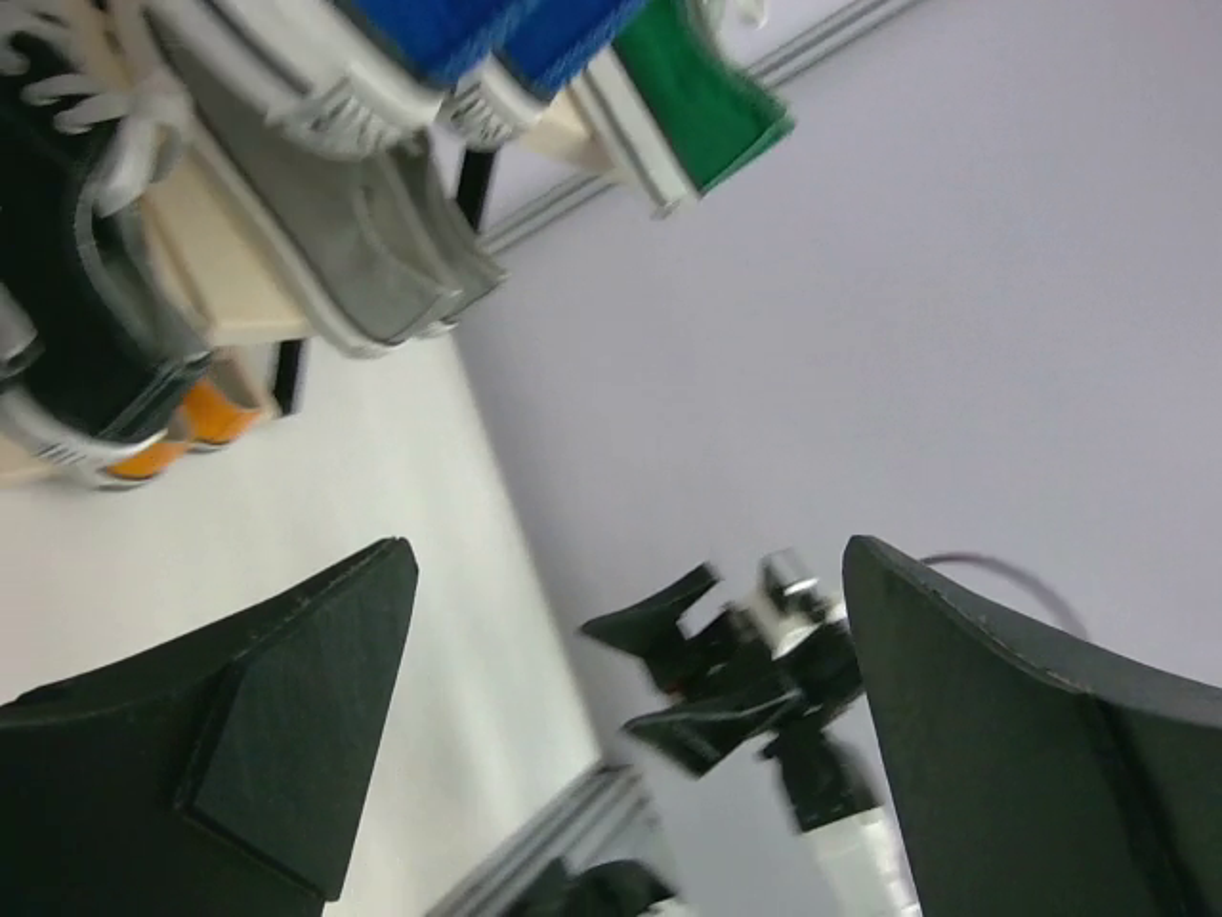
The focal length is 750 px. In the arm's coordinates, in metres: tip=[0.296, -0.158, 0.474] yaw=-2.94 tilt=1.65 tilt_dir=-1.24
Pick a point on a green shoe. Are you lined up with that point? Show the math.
Green shoe: pixel (680, 119)
Spot straight below the gripper: left of the picture
Offset right in the picture ≈ 0.007 m
Offset up in the picture ≈ 0.256 m
Picture right, in the arm's axes = (cos(yaw), sin(yaw)) = (cos(-2.94), sin(-2.94)) = (-0.980, -0.200)
Picture up, in the arm's axes = (-sin(yaw), cos(yaw)) = (0.200, -0.980)
Move = offset right × picture right + offset up × picture up = 0.007 × (-0.980, -0.200) + 0.256 × (0.200, -0.980) = (0.044, -0.252) m
Goal = tip + move = (0.296, -0.158) + (0.044, -0.252) = (0.340, -0.410) m
Length of the move = √(0.044² + (-0.252)²) = 0.256 m
Lined up (within 0.02 m)? 0.256 ≥ 0.02, so no
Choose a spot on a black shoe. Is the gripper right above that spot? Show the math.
Black shoe: pixel (121, 362)
Spot straight below the gripper: left of the picture
Offset right in the picture ≈ -0.074 m (measured parallel to the ground, though from here the point appears right of the landing spot)
Offset up in the picture ≈ 0.108 m
Picture right, in the arm's axes = (cos(yaw), sin(yaw)) = (cos(-2.94), sin(-2.94)) = (-0.980, -0.200)
Picture up, in the arm's axes = (-sin(yaw), cos(yaw)) = (0.200, -0.980)
Move = offset right × picture right + offset up × picture up = -0.074 × (-0.980, -0.200) + 0.108 × (0.200, -0.980) = (0.094, -0.091) m
Goal = tip + move = (0.296, -0.158) + (0.094, -0.091) = (0.390, -0.249) m
Length of the move = √(0.094² + (-0.091)²) = 0.131 m
Lined up (within 0.02 m)? 0.131 ≥ 0.02, so no
